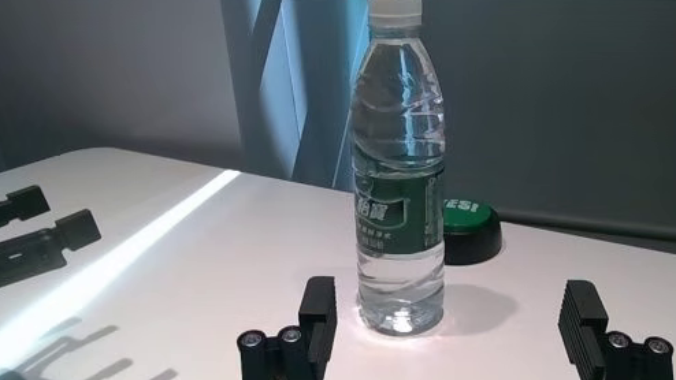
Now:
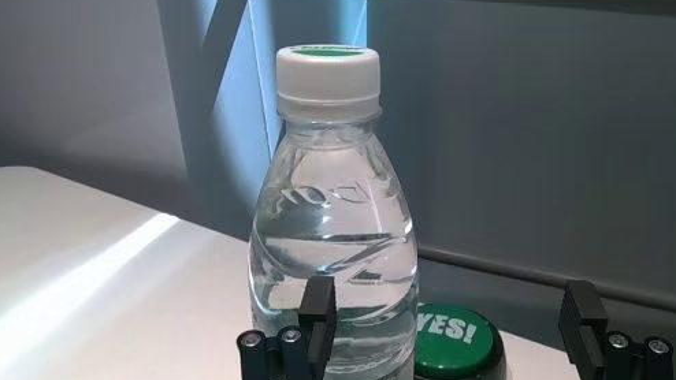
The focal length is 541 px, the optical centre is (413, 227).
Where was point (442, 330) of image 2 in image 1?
[455, 205]
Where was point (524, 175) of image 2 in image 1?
[510, 145]
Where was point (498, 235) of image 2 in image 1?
[491, 200]
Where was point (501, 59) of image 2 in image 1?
[484, 47]
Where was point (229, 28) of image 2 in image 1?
[268, 28]
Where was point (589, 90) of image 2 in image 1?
[558, 68]
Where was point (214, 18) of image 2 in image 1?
[257, 21]
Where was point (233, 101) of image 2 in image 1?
[272, 87]
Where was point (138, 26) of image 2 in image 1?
[205, 26]
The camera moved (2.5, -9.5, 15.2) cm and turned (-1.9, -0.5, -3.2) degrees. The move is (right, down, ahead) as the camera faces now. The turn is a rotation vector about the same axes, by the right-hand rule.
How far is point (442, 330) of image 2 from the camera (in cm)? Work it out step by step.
Same point in image 1: (455, 205)
Lens distortion: small
With the camera's turn undone = (455, 205) rotated by (1.9, 0.5, 3.2) degrees = (461, 190)
Disparity in y = 190 − 330 = -140 px
Pixels from centre = 190 − 227 = -37 px
Depth = (focal length × move down − pixels from centre × move ahead) / disparity = (541 × (-9.5) − (-37) × 15.2) / (-140) = (-5139.5 − (-562.4)) / (-140) = -4577.1 / (-140) = 32.7 cm
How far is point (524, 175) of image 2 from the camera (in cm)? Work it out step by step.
Same point in image 1: (510, 145)
Lens distortion: small
With the camera's turn undone = (510, 145) rotated by (1.9, 0.5, 3.2) degrees = (520, 132)
Disparity in y = 132 − 175 = -43 px
Pixels from centre = 132 − 227 = -95 px
Depth = (focal length × move down − pixels from centre × move ahead) / disparity = (541 × (-9.5) − (-95) × 15.2) / (-43) = (-5139.5 − (-1444)) / (-43) = -3695.5 / (-43) = 85.9 cm
